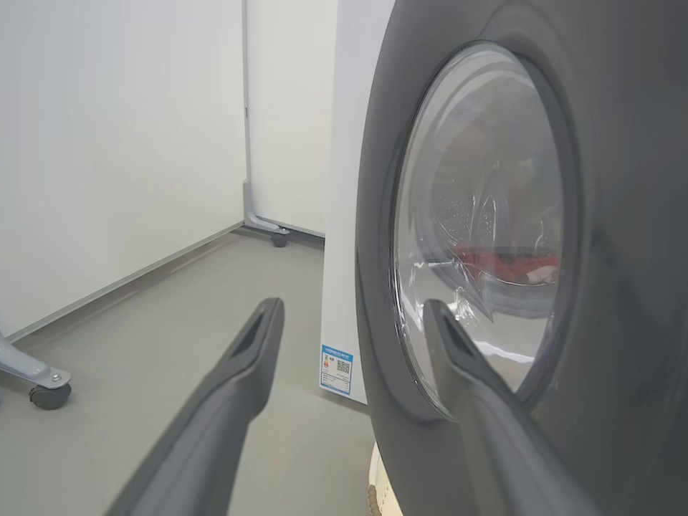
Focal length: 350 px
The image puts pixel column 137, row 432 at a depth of 59 cm.
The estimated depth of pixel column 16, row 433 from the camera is 56 cm.
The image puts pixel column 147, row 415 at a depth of 62 cm.
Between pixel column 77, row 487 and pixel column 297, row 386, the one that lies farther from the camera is pixel column 297, row 386.
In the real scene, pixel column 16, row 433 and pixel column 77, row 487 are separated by 16 cm, point to point.
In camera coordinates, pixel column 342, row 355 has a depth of 61 cm.
